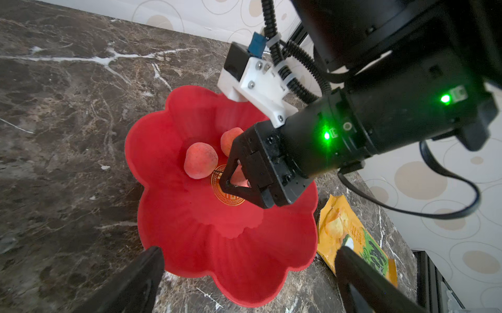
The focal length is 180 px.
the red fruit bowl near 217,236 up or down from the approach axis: down
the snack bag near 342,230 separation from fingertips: 11.1 inches
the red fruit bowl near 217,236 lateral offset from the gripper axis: left 1.5 inches
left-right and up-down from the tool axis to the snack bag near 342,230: right 6.5 inches, down 6.4 inches
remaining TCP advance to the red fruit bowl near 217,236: 3.2 inches
